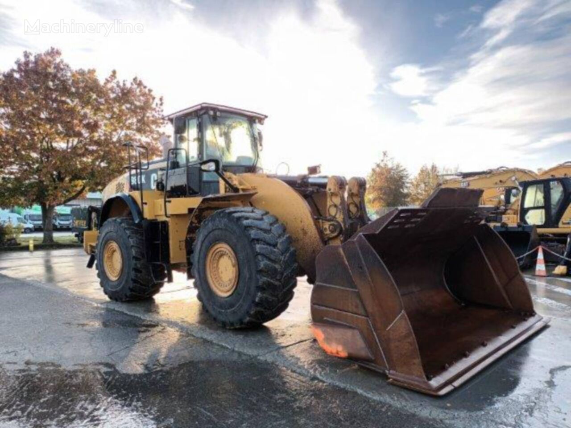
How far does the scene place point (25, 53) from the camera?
18.3m

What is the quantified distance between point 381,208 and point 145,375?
30.5 meters

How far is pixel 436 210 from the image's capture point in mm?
3945

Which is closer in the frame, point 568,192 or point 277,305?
point 277,305

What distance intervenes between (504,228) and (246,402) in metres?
10.2

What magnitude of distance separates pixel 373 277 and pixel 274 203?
1.91 metres

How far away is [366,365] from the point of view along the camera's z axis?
3580mm

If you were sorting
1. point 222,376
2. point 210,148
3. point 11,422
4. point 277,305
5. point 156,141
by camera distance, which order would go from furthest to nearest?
point 156,141
point 210,148
point 277,305
point 222,376
point 11,422

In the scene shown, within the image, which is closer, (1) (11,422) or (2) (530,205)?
(1) (11,422)

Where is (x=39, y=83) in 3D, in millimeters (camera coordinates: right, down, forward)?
(-10423, -5537, 18188)

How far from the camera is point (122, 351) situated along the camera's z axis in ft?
14.7

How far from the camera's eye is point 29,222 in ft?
120

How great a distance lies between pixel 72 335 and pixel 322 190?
3546 millimetres

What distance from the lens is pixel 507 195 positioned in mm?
15477

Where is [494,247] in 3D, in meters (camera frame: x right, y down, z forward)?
(2.46, 0.39, 5.06)

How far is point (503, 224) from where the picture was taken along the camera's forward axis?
37.4 ft

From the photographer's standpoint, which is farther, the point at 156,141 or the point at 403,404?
the point at 156,141

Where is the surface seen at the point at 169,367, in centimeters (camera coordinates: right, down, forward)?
(-108, 143, 400)

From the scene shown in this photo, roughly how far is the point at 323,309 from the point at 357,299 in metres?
0.39

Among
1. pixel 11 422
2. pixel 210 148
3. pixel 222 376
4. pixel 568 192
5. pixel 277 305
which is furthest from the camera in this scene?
pixel 568 192

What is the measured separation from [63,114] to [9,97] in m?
2.17

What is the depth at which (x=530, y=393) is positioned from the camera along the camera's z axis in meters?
3.33

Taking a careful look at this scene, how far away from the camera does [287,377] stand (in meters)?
3.70
